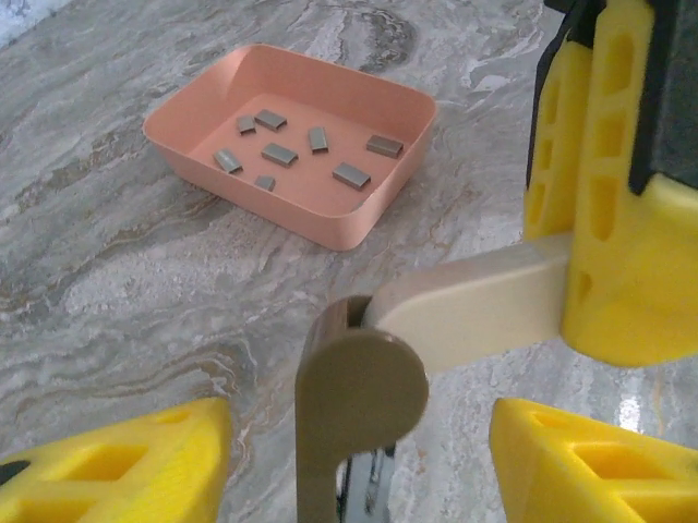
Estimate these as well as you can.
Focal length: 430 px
depth check: the point at (74,344) beyond the staples at (278,154)?
=> No
please estimate depth for the point at (124,479)
Use cm.
=> About 5.9 cm
Distance of the point at (610,179) from the lens in cm?
=> About 7.0 cm
Tell me how far into the scene the point at (449,114) sits, measured from the camera. Use cm.
=> About 35.3 cm
Tell me the distance between the point at (124,479) and the staples at (278,154). Use cm.
=> About 29.1 cm
Depth-wise, how much farther is the point at (171,62) than the point at (659,344) in cm?
=> About 34.9 cm
Find the distance between the point at (226,257) and the camera. Use cm.
=> About 28.4 cm
